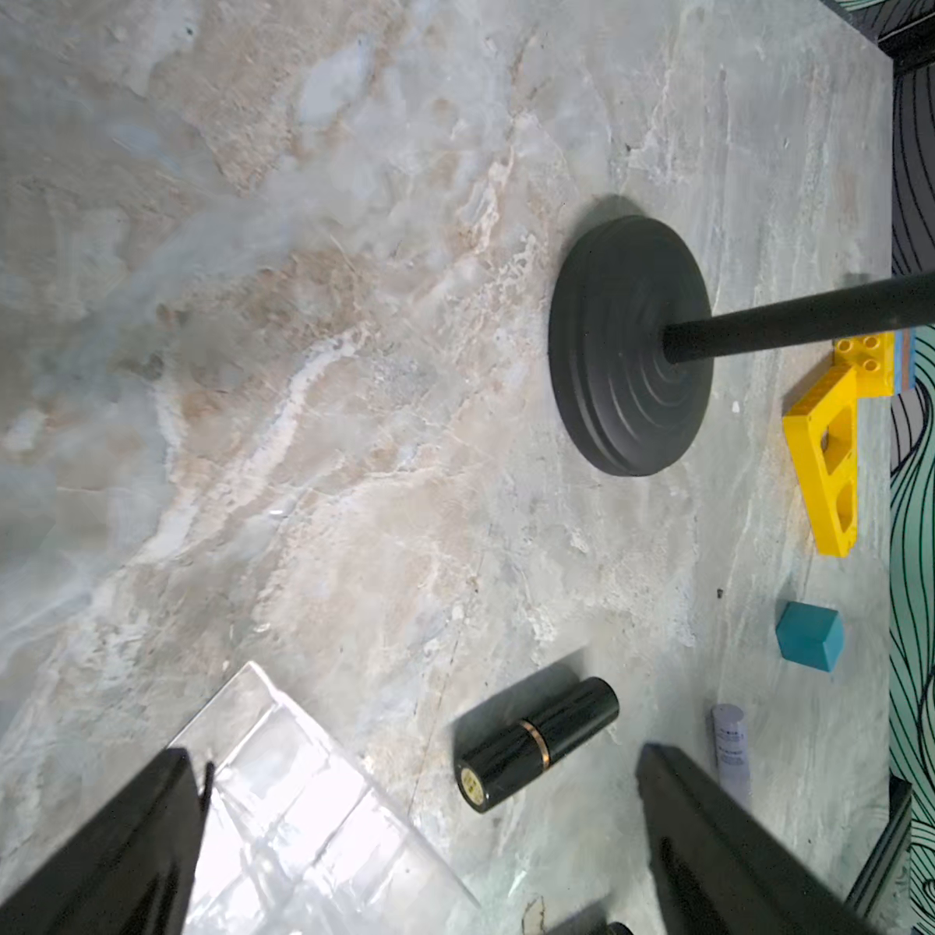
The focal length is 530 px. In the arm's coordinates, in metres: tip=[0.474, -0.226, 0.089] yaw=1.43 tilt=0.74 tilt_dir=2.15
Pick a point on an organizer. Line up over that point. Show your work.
Organizer: pixel (298, 809)
Spot straight below the gripper: (276, 654)
Offset right in the image ≈ 0.008 m
Offset up in the image ≈ -0.047 m
Image right, in the arm's axes = (cos(yaw), sin(yaw)) = (cos(1.43), sin(1.43)) = (0.140, 0.990)
Image up, in the arm's axes = (-sin(yaw), cos(yaw)) = (-0.990, 0.140)
Move = offset right × image right + offset up × image up = 0.008 × (0.140, 0.990) + (-0.047) × (-0.990, 0.140) = (0.048, 0.001) m
Goal = tip + move = (0.474, -0.226) + (0.048, 0.001) = (0.522, -0.225) m
Distance to move = √(0.048² + 0.001²) = 0.048 m
Lined up before moving (within 0.02 m)? 0.048 ≥ 0.02, so no
